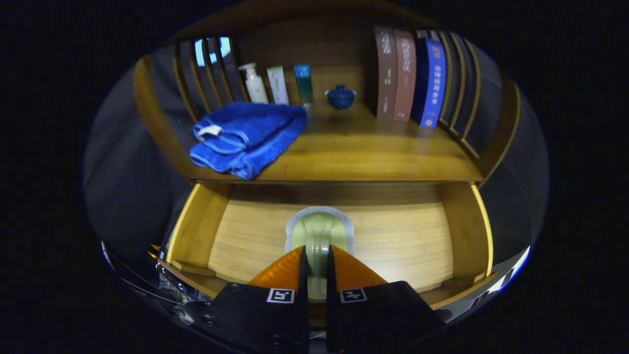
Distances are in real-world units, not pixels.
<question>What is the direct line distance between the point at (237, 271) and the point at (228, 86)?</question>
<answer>19.2 inches</answer>
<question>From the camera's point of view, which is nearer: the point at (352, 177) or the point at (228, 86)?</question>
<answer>The point at (352, 177)</answer>
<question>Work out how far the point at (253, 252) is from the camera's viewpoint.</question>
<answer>10.1 inches</answer>
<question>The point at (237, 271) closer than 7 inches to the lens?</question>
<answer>Nope</answer>
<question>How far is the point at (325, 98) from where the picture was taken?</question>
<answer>15.6 inches</answer>
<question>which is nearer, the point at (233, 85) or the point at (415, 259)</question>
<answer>The point at (415, 259)</answer>
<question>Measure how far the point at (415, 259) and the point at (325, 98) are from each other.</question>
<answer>19.3 inches</answer>
